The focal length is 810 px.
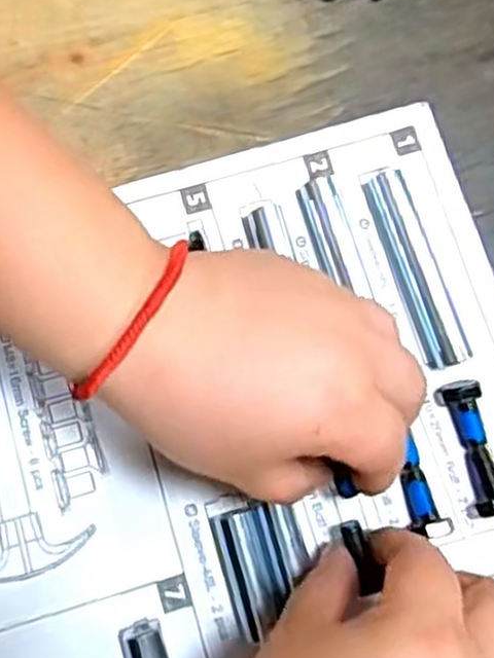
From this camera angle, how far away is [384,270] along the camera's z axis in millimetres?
376

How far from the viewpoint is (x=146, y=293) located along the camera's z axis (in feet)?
0.876

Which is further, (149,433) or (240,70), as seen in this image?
(240,70)

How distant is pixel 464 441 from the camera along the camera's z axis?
1.206 feet

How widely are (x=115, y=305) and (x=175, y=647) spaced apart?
0.518ft

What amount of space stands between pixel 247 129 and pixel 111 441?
0.156 meters

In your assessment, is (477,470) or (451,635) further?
(477,470)

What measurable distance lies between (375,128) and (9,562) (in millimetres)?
249

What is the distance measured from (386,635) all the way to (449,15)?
284 millimetres

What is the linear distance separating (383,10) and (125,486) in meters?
0.258

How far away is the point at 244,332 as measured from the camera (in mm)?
270

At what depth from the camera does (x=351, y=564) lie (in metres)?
0.334

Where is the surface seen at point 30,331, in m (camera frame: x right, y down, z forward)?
(-0.071, 0.000, 0.263)

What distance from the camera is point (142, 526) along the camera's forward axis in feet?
1.157

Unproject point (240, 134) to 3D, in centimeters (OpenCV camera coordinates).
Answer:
(-0.3, -9.3, 37.8)

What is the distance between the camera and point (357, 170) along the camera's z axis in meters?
0.376

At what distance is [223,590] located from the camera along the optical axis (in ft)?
1.164

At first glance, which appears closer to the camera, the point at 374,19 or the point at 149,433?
the point at 149,433

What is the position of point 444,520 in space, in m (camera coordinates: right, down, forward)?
(0.078, 0.074, 0.358)

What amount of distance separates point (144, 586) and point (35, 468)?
0.065m

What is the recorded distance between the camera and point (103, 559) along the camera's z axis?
34.9 cm
